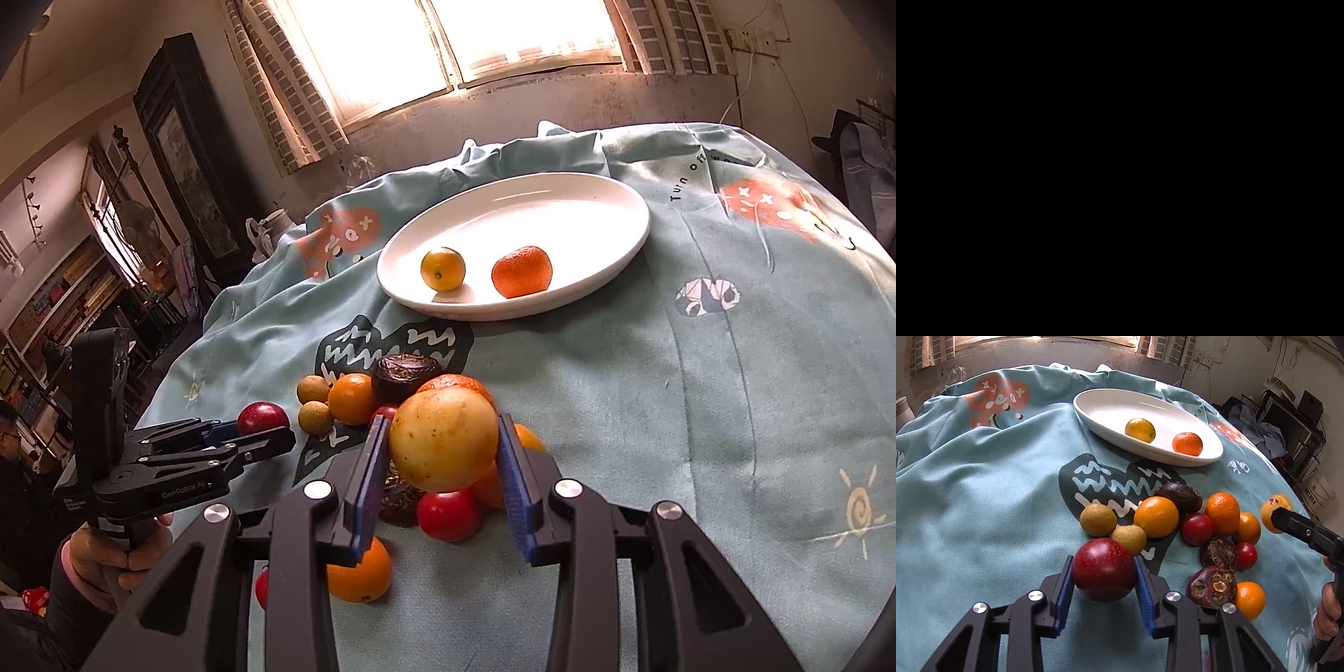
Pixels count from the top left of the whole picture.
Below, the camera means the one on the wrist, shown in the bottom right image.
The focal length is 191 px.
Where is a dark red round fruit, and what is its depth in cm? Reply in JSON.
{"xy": [1104, 567], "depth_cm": 9.7}
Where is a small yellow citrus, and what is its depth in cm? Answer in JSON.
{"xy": [1140, 430], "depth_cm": 21.8}
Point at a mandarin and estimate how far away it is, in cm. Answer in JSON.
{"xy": [1187, 444], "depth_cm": 22.7}
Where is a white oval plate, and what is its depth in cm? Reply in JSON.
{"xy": [1104, 405], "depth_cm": 31.9}
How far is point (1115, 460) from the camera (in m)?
0.215
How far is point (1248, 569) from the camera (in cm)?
15.9
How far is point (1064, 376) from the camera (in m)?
0.315
